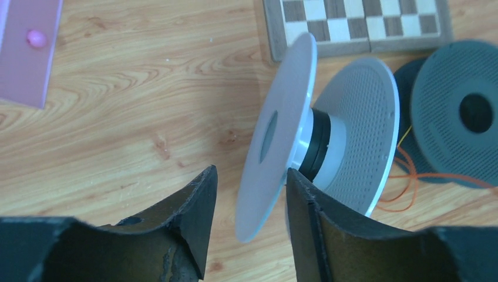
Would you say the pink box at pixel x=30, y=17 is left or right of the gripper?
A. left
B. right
A
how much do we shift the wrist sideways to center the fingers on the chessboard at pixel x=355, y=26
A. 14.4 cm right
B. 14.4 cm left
A
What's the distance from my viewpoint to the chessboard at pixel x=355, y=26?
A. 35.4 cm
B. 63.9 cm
A
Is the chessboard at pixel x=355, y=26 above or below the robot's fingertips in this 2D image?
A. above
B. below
A
